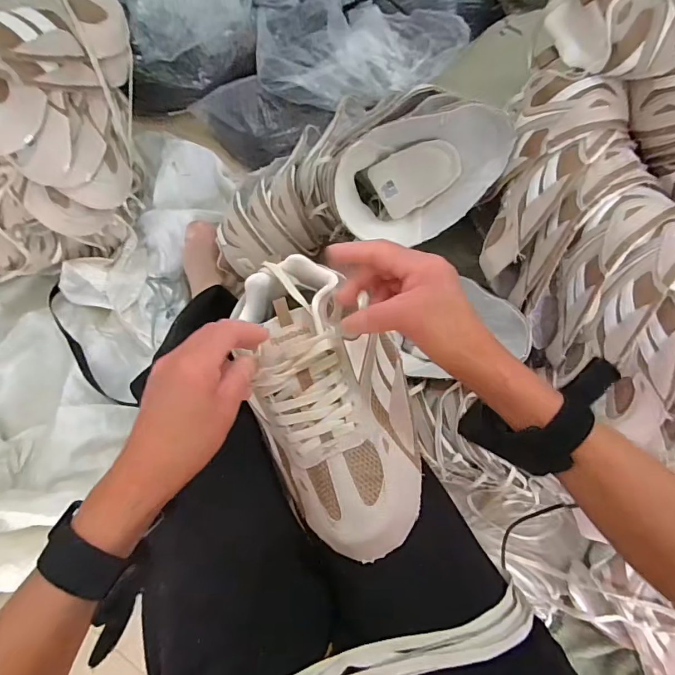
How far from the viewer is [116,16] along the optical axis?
0.526 meters

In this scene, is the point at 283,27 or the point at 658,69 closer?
the point at 658,69

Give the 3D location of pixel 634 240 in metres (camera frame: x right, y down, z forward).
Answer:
(0.307, -0.101, 0.439)

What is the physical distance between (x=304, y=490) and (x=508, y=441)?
6.47 inches

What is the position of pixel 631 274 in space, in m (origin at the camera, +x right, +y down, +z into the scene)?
(0.313, -0.067, 0.452)

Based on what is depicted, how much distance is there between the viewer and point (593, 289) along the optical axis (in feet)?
1.537

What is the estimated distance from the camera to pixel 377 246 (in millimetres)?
298

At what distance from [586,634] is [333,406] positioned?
56.9 cm

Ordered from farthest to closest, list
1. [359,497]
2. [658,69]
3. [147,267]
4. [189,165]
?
1. [189,165]
2. [147,267]
3. [658,69]
4. [359,497]

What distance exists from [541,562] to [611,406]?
0.280 meters

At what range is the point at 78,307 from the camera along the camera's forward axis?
73.2 centimetres

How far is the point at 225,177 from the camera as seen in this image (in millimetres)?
834

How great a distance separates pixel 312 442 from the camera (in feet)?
1.097

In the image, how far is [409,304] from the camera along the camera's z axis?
0.887ft

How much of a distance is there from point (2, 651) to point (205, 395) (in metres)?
0.144

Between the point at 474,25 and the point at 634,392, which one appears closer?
the point at 634,392

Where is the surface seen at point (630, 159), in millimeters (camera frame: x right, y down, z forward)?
(324, -198, 469)

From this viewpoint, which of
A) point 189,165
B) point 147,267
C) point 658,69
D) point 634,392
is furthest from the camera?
point 189,165

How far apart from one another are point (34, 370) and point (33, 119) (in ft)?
1.310

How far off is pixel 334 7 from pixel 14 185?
694 mm

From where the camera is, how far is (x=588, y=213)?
462 mm

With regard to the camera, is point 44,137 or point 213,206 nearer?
point 44,137

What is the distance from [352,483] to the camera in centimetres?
31.7
